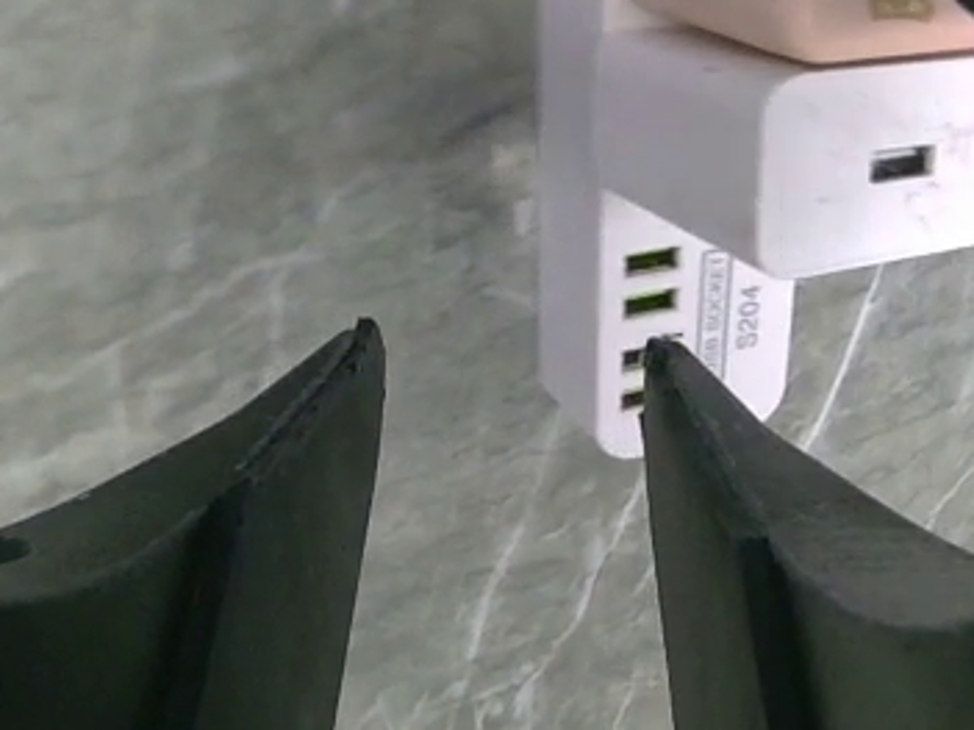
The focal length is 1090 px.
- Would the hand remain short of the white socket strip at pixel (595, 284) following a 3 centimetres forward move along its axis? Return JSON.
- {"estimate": true}
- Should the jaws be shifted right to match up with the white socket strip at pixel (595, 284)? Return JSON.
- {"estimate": true}
